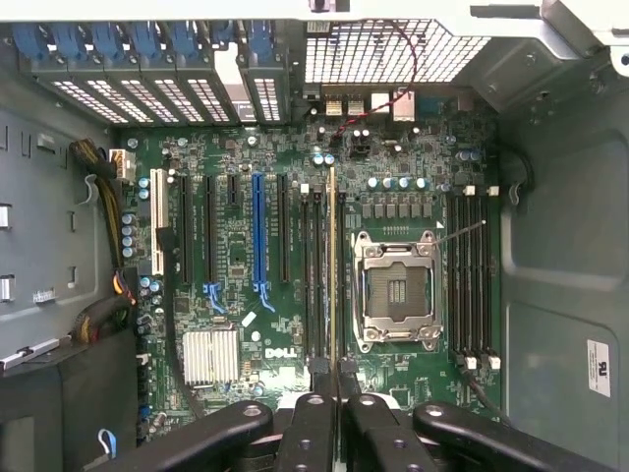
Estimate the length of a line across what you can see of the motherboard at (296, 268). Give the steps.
Real size ≈ 30.4 cm
Edges: (139, 281), (497, 253)
Size in the image = √((497 − 139)² + (281 − 253)²) = 359 px
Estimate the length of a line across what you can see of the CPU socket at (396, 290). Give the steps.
Real size ≈ 8.4 cm
Edges: (396, 242), (397, 342)
Size in the image = √((397 − 396)² + (342 − 242)²) = 100 px
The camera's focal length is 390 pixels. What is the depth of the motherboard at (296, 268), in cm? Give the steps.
Depth = focal length × real size ÷ size in the image = 390 × 30.4 ÷ 359 = 33.0 cm
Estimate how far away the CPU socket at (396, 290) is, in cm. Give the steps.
Depth = focal length × real size ÷ size in the image = 390 × 8.4 ÷ 100 = 32.8 cm
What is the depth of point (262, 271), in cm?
31.9
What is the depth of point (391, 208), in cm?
32.5
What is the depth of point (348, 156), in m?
0.330
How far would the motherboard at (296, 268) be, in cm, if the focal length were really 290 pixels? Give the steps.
Depth = focal length × real size ÷ size in the image = 290 × 30.4 ÷ 359 = 24.6 cm
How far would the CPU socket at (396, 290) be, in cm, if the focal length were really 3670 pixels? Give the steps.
Depth = focal length × real size ÷ size in the image = 3670 × 8.4 ÷ 100 = 308.3 cm
